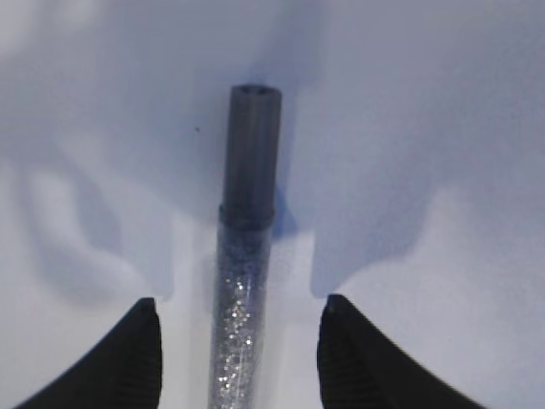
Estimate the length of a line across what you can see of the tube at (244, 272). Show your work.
Real size ≈ 1.4 cm
Edge pixels: (216, 270), (267, 274)
Size in the image = √((267 − 216)² + (274 − 270)²) = 51 px
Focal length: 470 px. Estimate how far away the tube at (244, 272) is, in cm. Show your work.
Depth = focal length × real size / size in the image = 470 × 1.4 / 51 = 12.9 cm
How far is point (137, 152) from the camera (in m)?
0.12
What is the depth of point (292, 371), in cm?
15.1
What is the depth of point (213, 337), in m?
0.14
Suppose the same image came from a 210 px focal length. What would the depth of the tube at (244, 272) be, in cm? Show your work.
Depth = focal length × real size / size in the image = 210 × 1.4 / 51 = 5.8 cm
